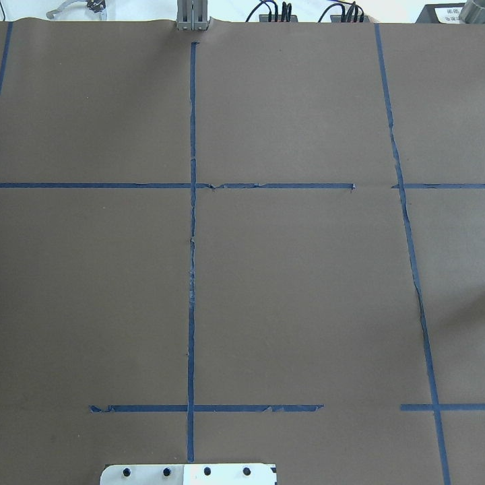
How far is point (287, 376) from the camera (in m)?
0.78
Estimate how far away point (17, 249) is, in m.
0.85
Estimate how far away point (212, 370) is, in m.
0.78
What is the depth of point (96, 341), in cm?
79.3
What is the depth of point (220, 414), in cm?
75.5
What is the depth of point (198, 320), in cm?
80.6
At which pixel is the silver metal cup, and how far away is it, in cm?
(473, 11), 107.4 cm
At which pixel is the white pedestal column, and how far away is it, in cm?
(152, 473), 70.8 cm
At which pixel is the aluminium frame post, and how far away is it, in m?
(191, 15), 0.991 m
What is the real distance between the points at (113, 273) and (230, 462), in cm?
36.2
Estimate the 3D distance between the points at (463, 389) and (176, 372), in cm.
46.8
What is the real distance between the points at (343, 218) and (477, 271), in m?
0.25
